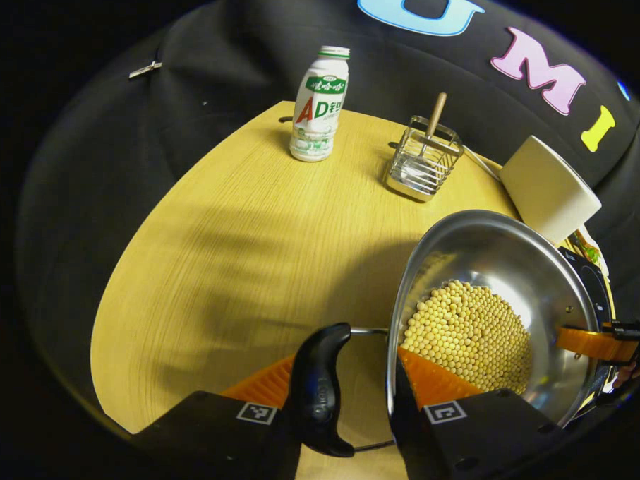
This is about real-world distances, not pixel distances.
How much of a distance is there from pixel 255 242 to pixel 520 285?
0.301 meters

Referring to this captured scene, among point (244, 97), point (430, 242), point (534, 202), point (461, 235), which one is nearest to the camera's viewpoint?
point (430, 242)

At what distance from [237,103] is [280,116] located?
256 millimetres

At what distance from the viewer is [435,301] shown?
0.592 ft

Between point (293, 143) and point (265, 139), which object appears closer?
point (293, 143)

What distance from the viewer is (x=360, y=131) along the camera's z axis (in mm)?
409

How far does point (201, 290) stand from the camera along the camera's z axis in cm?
17.4

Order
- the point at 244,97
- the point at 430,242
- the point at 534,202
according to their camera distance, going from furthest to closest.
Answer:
the point at 244,97 > the point at 534,202 > the point at 430,242

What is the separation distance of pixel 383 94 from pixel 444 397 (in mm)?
688

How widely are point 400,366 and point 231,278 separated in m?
0.153

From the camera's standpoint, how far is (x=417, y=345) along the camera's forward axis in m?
0.150

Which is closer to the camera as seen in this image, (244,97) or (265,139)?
(265,139)

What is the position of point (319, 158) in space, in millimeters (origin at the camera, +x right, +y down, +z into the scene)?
(-4, -128, 300)

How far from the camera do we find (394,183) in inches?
11.20

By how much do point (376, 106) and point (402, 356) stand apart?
0.664 metres

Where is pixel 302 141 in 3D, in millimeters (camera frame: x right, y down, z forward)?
(-28, -147, 276)

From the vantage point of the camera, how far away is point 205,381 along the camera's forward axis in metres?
0.126

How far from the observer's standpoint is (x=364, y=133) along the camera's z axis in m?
0.408

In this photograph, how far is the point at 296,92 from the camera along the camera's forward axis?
48.8cm

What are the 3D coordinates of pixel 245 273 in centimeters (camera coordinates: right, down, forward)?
(-6.6, 3.2, 19.2)

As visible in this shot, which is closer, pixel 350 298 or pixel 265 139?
pixel 350 298

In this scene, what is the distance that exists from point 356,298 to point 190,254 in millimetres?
162

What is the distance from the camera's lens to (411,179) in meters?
0.281
